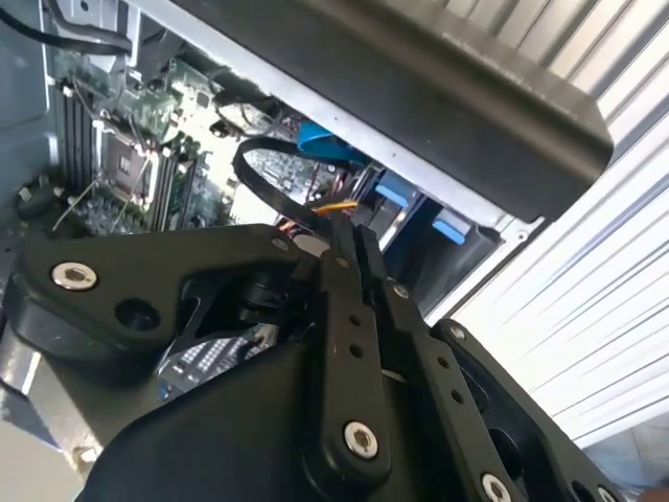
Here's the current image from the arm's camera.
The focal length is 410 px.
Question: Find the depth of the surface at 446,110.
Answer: 154 mm.

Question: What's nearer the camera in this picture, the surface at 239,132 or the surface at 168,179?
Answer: The surface at 239,132.

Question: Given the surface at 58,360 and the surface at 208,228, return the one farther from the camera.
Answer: The surface at 208,228.

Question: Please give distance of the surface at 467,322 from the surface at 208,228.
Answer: 387 mm.

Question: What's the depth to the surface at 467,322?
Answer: 434 mm.

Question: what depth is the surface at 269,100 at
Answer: 358 mm.

